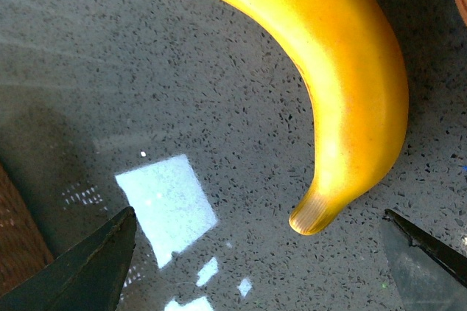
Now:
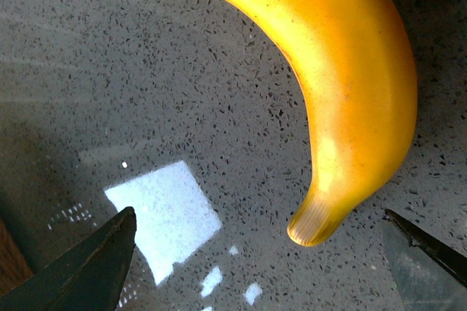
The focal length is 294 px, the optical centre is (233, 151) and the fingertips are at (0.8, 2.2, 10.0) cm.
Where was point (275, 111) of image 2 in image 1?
[285, 115]
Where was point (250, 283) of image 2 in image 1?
[251, 267]
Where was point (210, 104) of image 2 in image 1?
[226, 104]
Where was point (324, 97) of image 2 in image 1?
[329, 107]
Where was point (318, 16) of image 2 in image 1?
[329, 40]
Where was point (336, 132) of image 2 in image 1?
[337, 137]
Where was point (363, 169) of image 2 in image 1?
[358, 171]
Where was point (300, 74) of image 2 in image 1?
[311, 87]
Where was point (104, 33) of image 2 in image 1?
[133, 33]
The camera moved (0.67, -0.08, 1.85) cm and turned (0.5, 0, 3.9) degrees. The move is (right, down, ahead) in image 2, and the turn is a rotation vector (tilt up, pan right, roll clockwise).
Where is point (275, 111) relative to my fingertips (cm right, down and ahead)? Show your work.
Match in image 1: (285, 115)
Lens distortion: small
With the camera's turn undone = (285, 115) rotated by (-0.5, 0, -3.9) degrees = (282, 114)
Shift in x = 282 - 275 = 7 px, too small to triangulate
Estimated depth ~ 14.4 cm
Right of the camera = (x - centre x) * depth / focal length = (275 - 233) * 14.4 / 294 = 2.1 cm
Down from the camera = (y - centre y) * depth / focal length = (111 - 151) * 14.4 / 294 = -2.0 cm
From the fingertips = (right, down, depth) - fingertips = (2.1, -2.0, 14.4) - (0.8, 2.2, 10.0) = (1.3, -4.2, 4.4) cm
Between the fingers? no
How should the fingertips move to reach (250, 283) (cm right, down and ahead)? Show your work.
Match in image 1: (251, 267)
Lens distortion: small
With the camera's turn undone = (251, 267) rotated by (-0.5, 0, -3.9) degrees = (259, 268)
Shift in y = 268 - 283 = -15 px
Pixels from centre = 268 - 151 = 117 px
Depth = (focal length * move down - pixels from centre * move ahead) / shift = (294 * (-0.08) - 117 * 1.85) / (-15) = (-23.52 - 216.45) / (-15) = -239.97 / (-15) = 16.0 cm
Right of the camera = (x - centre x) * depth / focal length = (250 - 233) * 16.0 / 294 = 0.9 cm
Down from the camera = (y - centre y) * depth / focal length = (283 - 151) * 16.0 / 294 = 7.2 cm
From the fingertips = (right, down, depth) - fingertips = (0.9, 7.2, 16.0) - (0.8, 2.2, 10.0) = (0.1, 5.0, 6.0) cm
Between the fingers? no
